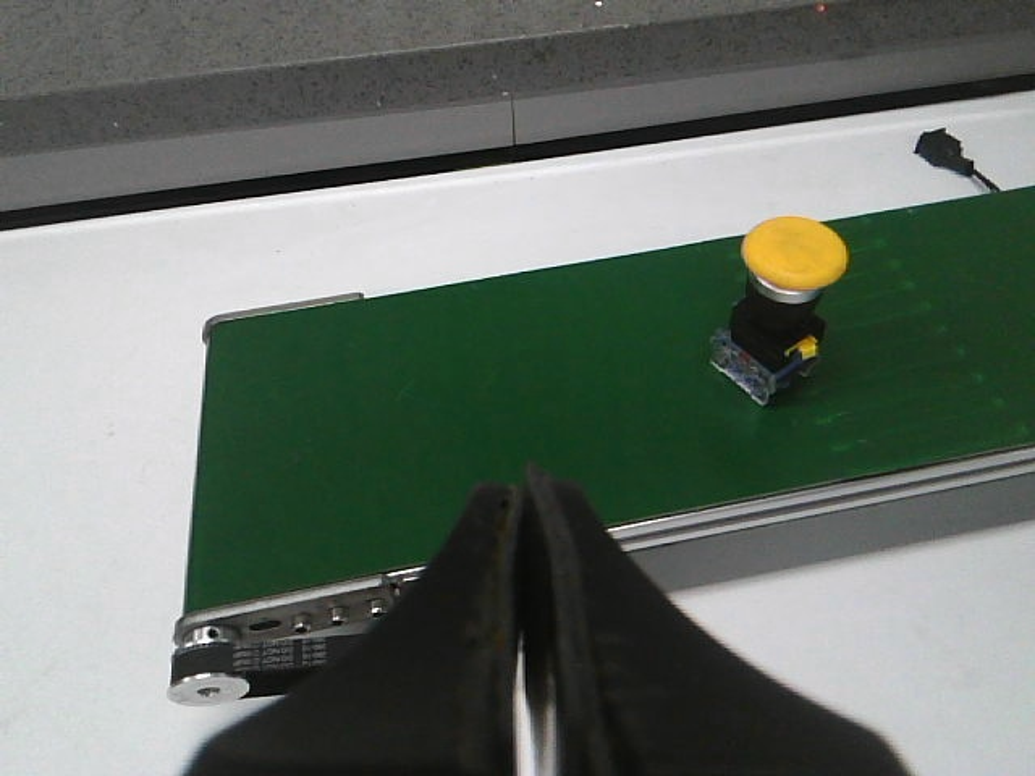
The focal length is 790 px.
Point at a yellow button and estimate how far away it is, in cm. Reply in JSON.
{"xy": [793, 251], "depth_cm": 29.4}
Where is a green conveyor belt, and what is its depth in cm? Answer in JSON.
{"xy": [358, 416], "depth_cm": 35.3}
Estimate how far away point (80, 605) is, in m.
0.37
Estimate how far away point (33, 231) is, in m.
0.55
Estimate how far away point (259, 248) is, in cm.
52.8
